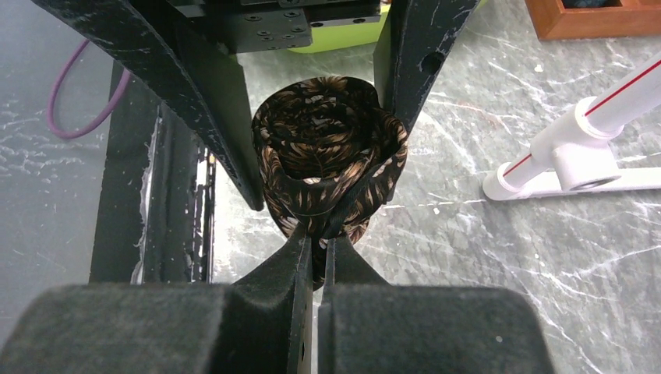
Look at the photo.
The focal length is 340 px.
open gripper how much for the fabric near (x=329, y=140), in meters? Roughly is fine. Maybe 0.06 meters.
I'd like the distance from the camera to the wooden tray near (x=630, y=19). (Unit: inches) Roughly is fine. Approximately 18 inches.
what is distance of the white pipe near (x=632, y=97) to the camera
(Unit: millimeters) I'd estimate 201 millimeters.
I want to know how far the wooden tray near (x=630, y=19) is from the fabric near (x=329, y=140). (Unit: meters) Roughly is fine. My estimate is 0.55 meters.
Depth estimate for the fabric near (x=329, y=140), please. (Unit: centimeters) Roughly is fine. It's 13 centimeters away.
